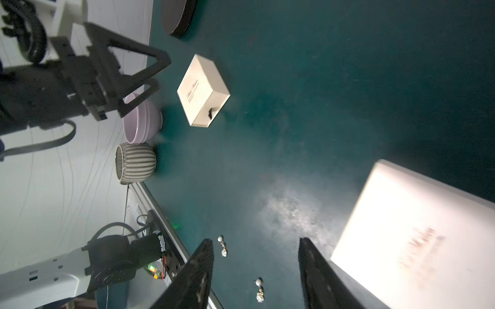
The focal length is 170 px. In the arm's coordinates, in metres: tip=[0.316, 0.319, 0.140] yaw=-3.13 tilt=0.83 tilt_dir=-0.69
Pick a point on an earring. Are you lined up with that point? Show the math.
Earring: at (220, 238)
Where the gripper would land, going straight down: (324, 204)
Offset right in the image ≈ -0.174 m
Offset up in the image ≈ -0.085 m
Image right, in the arm's axes = (cos(yaw), sin(yaw)) = (cos(-3.13), sin(-3.13)) = (-1.000, -0.012)
Image up, in the arm's axes = (-sin(yaw), cos(yaw)) = (0.012, -1.000)
Move = offset right × image right + offset up × image up = -0.174 × (-1.000, -0.012) + (-0.085) × (0.012, -1.000) = (0.173, 0.087) m
Target = tip + move = (0.316, 0.319) + (0.173, 0.087) = (0.489, 0.406) m
Distance to move = √(0.173² + 0.087²) = 0.194 m
Lined up (within 0.02 m)? 0.194 ≥ 0.02, so no
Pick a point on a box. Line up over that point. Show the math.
Box: at (203, 92)
Where the gripper would land, going straight down: (324, 204)
Offset right in the image ≈ -0.173 m
Offset up in the image ≈ 0.145 m
Image right, in the arm's axes = (cos(yaw), sin(yaw)) = (cos(-3.13), sin(-3.13)) = (-1.000, -0.012)
Image up, in the arm's axes = (-sin(yaw), cos(yaw)) = (0.012, -1.000)
Move = offset right × image right + offset up × image up = -0.173 × (-1.000, -0.012) + 0.145 × (0.012, -1.000) = (0.175, -0.143) m
Target = tip + move = (0.316, 0.319) + (0.175, -0.143) = (0.491, 0.176) m
Distance to move = √(0.175² + (-0.143)²) = 0.226 m
Already lined up (within 0.02 m)? 0.226 ≥ 0.02, so no
